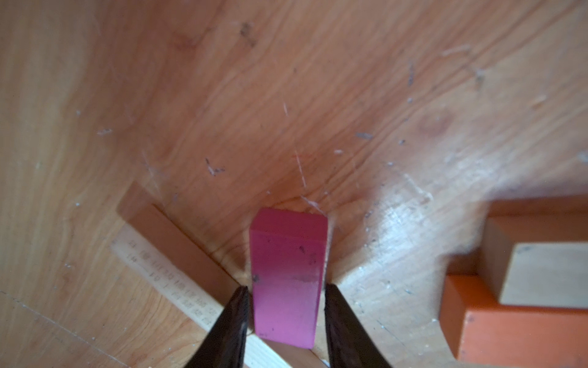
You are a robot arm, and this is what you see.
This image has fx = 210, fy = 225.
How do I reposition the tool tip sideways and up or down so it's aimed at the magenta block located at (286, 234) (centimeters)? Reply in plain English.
The in-plane displacement between the gripper axis and the magenta block located at (286, 234) amounts to 0.1 centimeters to the left and 3.8 centimeters up.

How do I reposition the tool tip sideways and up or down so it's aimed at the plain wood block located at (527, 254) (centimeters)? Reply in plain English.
The in-plane displacement between the gripper axis and the plain wood block located at (527, 254) amounts to 7.2 centimeters to the right and 4.1 centimeters up.

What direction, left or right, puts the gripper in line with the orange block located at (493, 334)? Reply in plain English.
For alignment with the orange block located at (493, 334), the direction of travel is right.

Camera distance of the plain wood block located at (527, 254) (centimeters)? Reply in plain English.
In this image, the depth of the plain wood block located at (527, 254) is roughly 6.2 centimeters.

